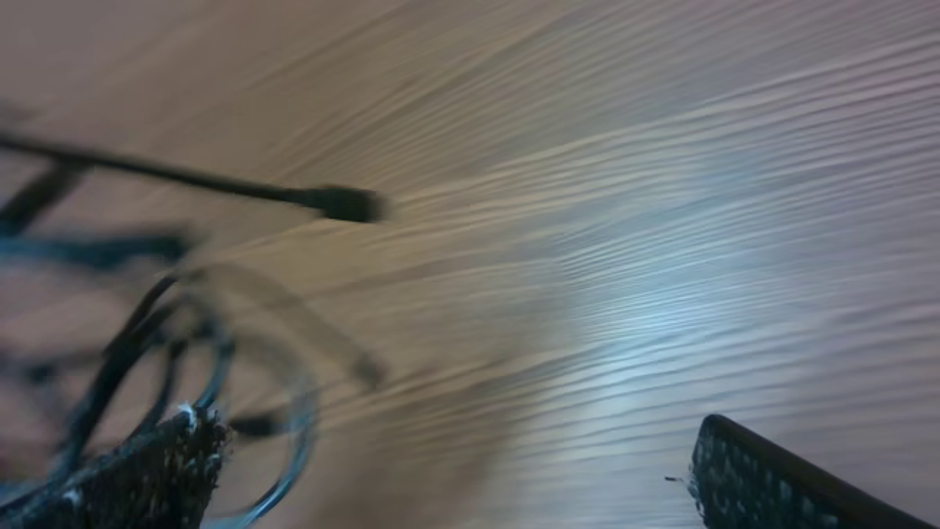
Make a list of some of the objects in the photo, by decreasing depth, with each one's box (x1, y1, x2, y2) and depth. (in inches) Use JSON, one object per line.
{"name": "black cable", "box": [53, 306, 178, 481], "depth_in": 23.8}
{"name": "black cable", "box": [103, 275, 179, 354], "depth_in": 23.3}
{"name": "black cable", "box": [128, 339, 188, 439], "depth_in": 22.0}
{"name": "black cable", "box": [182, 281, 235, 409], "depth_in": 21.2}
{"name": "black cable", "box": [0, 131, 382, 223], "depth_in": 19.2}
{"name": "black cable", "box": [204, 335, 317, 529], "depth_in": 18.1}

